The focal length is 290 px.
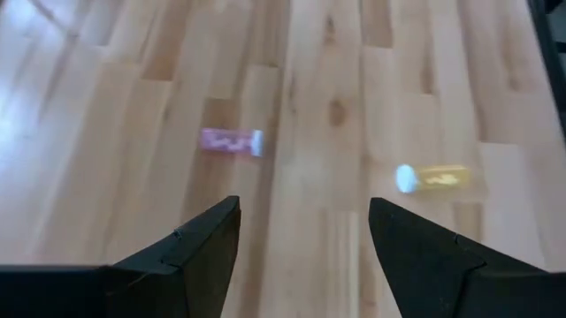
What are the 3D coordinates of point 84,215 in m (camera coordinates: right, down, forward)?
(-0.202, 0.055, 0.285)

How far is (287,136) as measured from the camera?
1.035ft

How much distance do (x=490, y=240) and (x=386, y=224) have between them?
25.8 cm

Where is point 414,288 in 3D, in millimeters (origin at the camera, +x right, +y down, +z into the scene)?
(36, 35, 79)

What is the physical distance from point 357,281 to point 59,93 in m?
0.390

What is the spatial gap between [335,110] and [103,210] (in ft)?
0.876

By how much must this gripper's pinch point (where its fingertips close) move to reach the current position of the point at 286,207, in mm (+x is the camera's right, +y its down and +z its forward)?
(-8, 27, 180)

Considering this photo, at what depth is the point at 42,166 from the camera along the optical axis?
302mm

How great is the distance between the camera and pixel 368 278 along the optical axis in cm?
26.8

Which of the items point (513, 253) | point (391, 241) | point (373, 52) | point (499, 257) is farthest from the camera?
point (373, 52)

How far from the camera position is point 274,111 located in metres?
0.326

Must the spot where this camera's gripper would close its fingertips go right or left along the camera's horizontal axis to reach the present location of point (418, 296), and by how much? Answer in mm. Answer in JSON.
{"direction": "right", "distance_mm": 26}

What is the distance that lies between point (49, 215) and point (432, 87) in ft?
1.442

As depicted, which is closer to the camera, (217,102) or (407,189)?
(407,189)

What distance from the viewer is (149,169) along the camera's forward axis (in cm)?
30.2

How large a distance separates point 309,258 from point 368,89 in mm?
202

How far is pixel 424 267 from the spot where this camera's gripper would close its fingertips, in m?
0.045

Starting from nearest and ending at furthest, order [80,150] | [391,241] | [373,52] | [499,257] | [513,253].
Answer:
[499,257], [391,241], [513,253], [80,150], [373,52]

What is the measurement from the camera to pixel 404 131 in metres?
0.318

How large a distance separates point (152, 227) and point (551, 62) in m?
0.499

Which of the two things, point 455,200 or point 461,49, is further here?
point 461,49

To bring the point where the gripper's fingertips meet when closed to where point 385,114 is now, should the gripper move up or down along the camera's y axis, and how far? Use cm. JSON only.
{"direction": "up", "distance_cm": 7.3}

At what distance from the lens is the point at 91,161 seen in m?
0.305

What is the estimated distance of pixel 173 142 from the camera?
1.025 feet

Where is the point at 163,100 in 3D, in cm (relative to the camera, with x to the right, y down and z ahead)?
(-14.1, -7.1, 33.0)

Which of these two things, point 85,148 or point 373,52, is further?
point 373,52

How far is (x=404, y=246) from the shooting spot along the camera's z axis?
83 mm
